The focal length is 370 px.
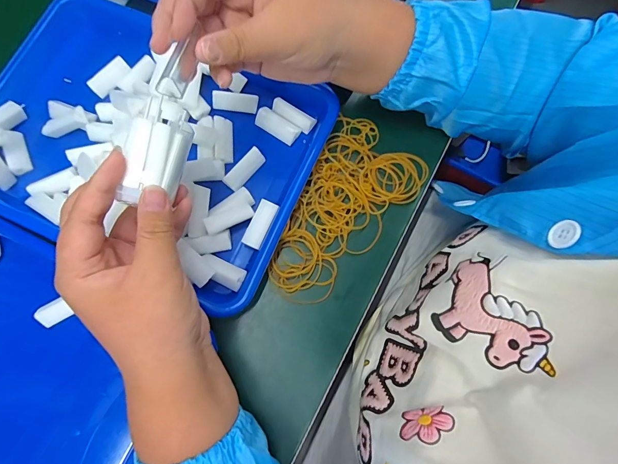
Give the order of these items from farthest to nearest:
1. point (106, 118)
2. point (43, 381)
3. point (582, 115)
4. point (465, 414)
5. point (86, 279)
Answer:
point (43, 381)
point (106, 118)
point (582, 115)
point (465, 414)
point (86, 279)

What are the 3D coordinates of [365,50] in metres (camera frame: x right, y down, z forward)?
(0.043, -0.141, 0.288)

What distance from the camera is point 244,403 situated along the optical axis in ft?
1.02

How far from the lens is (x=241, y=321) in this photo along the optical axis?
33.0 centimetres

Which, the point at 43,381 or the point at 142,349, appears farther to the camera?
the point at 43,381

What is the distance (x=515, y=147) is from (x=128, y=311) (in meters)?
0.39

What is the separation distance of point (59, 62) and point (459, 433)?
49.9 cm

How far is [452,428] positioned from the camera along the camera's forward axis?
237 mm

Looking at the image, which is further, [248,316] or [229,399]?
[248,316]

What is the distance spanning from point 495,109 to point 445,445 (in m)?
0.28

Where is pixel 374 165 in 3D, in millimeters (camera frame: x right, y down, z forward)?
(65, -66, 370)

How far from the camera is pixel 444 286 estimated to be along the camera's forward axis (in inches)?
10.98

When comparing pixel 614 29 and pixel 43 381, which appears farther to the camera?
pixel 43 381

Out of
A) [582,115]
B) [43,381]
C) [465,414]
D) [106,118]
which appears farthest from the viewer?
[43,381]

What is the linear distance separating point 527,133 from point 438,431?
0.28m

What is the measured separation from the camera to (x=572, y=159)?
12.07 inches

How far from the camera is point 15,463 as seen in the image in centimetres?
34.8

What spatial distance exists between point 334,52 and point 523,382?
25.8 centimetres

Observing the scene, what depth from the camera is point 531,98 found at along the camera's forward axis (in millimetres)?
331

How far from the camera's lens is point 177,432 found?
0.23 meters

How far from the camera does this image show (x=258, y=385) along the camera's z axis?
321 mm

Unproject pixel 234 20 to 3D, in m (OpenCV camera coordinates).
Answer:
(-0.056, -0.158, 0.272)

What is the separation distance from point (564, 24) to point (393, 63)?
0.17m
